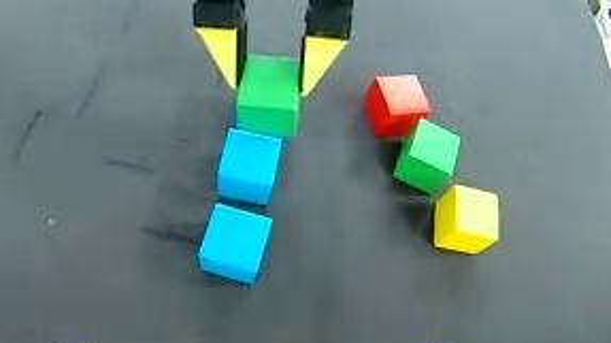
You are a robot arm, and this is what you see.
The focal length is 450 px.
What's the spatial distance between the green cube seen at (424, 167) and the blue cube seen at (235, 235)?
12.1 centimeters
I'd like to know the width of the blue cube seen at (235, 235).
3.0 centimeters
